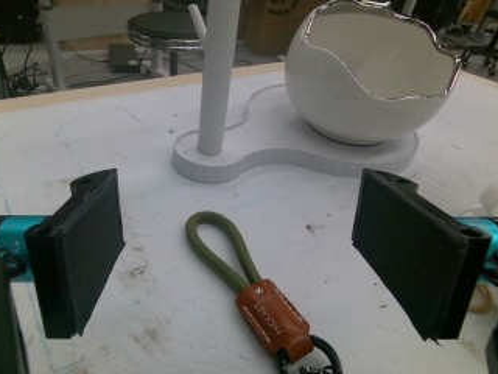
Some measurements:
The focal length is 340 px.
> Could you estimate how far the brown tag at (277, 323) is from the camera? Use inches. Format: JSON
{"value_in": 6.4}
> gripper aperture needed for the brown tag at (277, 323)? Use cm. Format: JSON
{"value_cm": 2.3}
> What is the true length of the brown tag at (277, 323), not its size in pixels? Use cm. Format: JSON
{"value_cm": 4.0}
